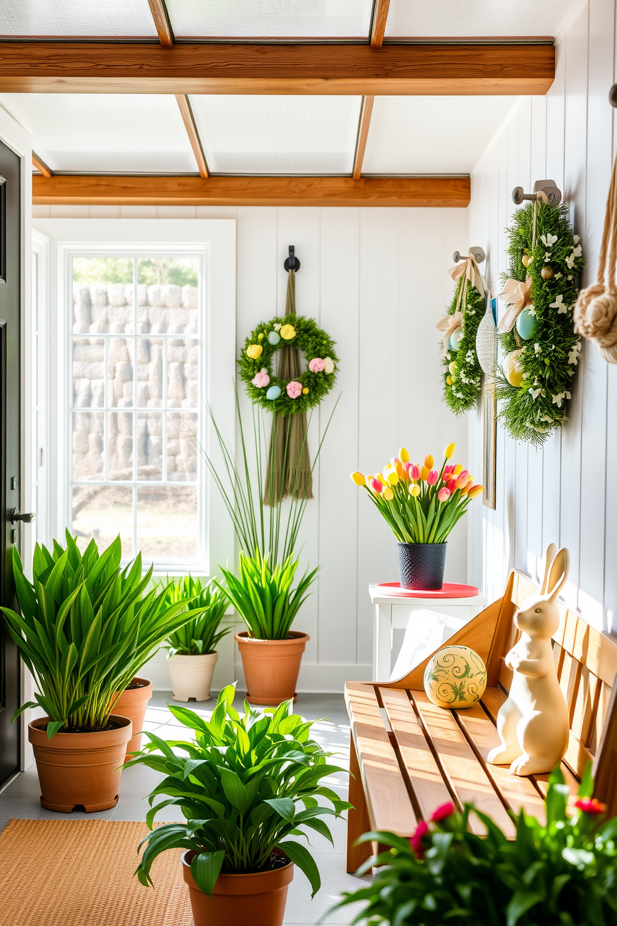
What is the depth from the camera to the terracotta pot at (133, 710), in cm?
322.3
